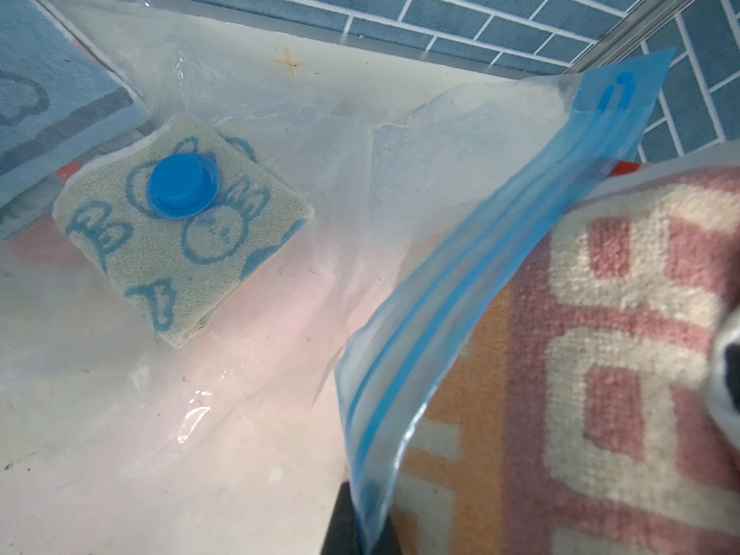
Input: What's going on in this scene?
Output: A large clear plastic bag with a blue zip edge lies open on a pale surface, with towels around it. A small folded cloth with blue drawings sits near a round blue cap, and a bigger pink, cream and orange towel is at the right. Blue brick-patterned tiles run along the top.
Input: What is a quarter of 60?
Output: A quarter of 60 is 15.
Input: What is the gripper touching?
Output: The bag's blue-striped zip edge
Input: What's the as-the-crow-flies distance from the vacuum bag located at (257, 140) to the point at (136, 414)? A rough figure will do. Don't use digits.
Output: Twenty-four centimetres
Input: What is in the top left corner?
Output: A folded blue towel
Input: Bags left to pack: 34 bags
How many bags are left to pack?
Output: 34 bags
